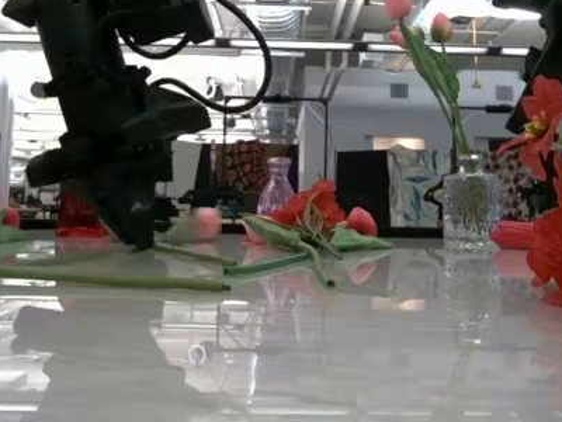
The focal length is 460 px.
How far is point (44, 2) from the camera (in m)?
0.336
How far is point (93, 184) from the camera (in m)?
0.358
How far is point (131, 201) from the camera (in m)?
0.352
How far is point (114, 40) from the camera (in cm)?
35.7
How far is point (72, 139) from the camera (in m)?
0.345
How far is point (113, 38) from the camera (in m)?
0.356
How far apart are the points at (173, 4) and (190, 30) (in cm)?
2.4
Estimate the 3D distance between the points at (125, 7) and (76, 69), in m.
0.057
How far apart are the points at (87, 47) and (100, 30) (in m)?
0.018
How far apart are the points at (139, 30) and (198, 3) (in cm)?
4.9
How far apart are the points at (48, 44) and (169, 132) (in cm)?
13.0
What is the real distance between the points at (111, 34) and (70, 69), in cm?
4.6
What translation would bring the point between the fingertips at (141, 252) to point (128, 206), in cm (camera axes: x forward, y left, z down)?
-2.2, 0.2, -3.9
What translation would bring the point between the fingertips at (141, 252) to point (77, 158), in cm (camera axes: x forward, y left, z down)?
-1.1, 4.6, -7.6
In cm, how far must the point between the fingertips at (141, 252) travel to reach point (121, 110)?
11.4
